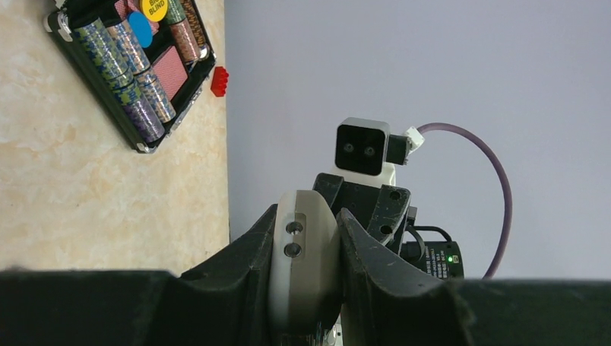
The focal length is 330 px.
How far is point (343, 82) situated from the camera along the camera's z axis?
81.7 centimetres

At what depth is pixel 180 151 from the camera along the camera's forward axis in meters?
0.635

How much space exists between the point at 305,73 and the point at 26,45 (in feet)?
1.905

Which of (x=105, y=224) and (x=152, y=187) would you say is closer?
(x=105, y=224)

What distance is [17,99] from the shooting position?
1.145ft

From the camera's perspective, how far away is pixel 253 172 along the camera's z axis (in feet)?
2.892

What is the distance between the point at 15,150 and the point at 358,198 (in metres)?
0.363

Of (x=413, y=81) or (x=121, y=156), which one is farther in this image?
(x=413, y=81)

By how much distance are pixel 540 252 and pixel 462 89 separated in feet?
1.338

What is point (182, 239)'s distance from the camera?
64.0 centimetres

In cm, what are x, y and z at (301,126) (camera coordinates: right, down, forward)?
(-1.1, -12.0, 84.7)

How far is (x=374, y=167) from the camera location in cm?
25.9

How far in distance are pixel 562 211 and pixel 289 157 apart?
63.7cm

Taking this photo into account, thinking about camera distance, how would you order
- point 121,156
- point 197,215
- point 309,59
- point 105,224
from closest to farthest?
point 105,224
point 121,156
point 197,215
point 309,59

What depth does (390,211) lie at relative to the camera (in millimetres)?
228

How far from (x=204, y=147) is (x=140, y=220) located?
24.1cm

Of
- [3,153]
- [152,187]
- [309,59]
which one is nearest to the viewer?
[3,153]

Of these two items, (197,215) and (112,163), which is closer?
(112,163)

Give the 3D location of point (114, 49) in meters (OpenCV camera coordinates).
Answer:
(-0.245, -0.159, 0.418)

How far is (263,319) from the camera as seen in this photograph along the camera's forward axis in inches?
3.40

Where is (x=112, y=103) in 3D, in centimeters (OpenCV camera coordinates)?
(-25.7, -9.2, 43.6)

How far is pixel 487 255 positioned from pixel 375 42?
567mm

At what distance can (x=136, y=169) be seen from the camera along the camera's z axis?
51.9 centimetres
